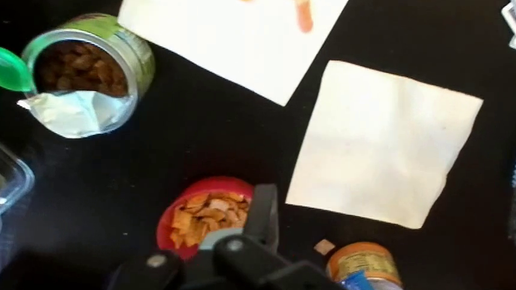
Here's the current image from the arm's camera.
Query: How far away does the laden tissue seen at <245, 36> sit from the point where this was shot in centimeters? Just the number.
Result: 39.6
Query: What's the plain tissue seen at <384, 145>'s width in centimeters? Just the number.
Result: 16.8
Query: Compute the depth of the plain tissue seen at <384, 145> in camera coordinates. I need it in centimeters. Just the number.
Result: 46.4
